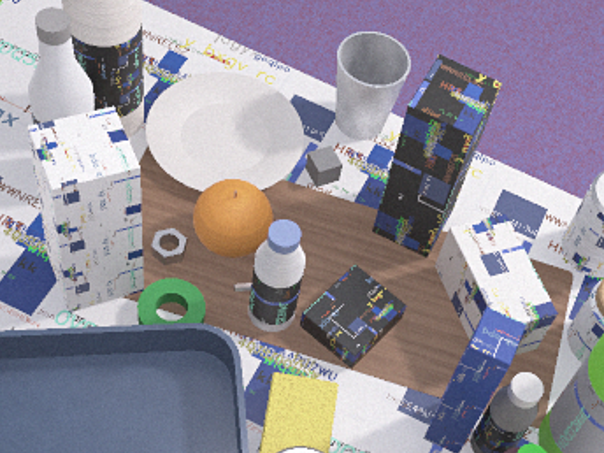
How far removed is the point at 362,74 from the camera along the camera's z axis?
4.149 feet

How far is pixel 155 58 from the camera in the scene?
1.303m

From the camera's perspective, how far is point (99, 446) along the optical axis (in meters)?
1.025

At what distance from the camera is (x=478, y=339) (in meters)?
0.910

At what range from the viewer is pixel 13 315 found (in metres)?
1.096

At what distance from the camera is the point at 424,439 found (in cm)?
106.4

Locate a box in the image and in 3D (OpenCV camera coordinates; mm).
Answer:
[494, 278], at (193, 52, 1088)

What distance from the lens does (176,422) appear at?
1046 mm

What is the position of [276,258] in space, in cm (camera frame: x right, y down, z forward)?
(-2.3, 3.0, 101.8)

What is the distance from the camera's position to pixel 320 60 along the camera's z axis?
2.373 m
